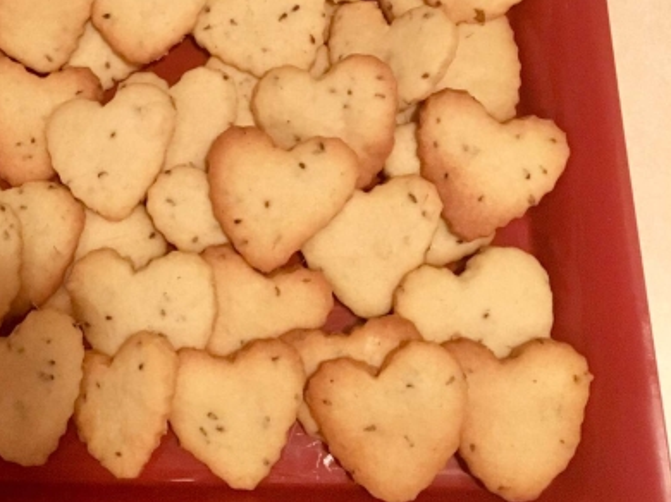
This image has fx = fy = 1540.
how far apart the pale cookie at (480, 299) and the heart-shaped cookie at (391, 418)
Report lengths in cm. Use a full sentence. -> The direct distance between the pale cookie at (480, 299) and the heart-shaped cookie at (391, 418) works out to 4.4 centimetres.
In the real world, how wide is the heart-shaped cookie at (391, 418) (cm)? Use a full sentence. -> A gripper closing on the heart-shaped cookie at (391, 418) needs an opening of about 4.0 centimetres.
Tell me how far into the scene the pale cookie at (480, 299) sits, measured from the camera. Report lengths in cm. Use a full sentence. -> Measured from the camera, the pale cookie at (480, 299) is 44.0 centimetres away.
